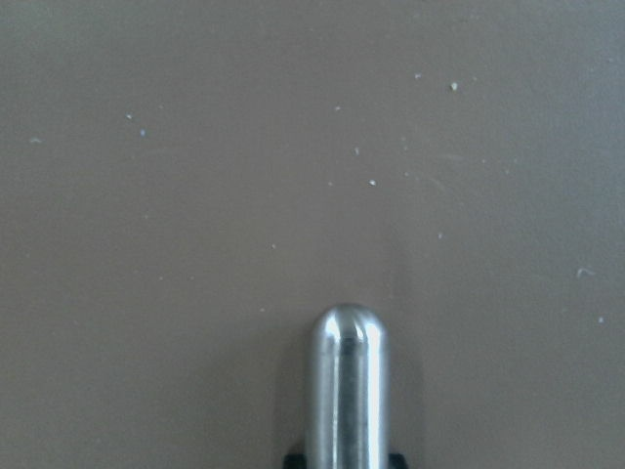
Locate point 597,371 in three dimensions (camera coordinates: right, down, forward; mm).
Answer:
(94, 44, 149)

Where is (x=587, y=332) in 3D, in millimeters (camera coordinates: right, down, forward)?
(91, 32, 150)

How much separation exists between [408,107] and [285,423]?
111 millimetres

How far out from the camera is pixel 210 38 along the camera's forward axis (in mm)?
149

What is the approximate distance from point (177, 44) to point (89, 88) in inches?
1.26

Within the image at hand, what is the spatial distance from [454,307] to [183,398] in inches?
3.67

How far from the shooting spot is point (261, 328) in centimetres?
14.8

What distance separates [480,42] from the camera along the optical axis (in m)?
0.150

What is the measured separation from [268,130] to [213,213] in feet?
0.107

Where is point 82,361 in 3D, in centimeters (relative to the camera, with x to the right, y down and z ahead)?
(-7.5, 4.0, 14.7)

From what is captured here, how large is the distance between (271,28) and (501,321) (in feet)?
0.401

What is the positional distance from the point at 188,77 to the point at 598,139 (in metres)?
0.137

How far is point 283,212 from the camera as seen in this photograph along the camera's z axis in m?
0.148

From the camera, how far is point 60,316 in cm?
14.7

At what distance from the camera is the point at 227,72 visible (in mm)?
149

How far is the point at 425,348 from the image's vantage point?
0.149m

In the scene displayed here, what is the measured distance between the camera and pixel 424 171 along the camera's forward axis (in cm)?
14.9

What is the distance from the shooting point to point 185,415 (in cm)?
14.7
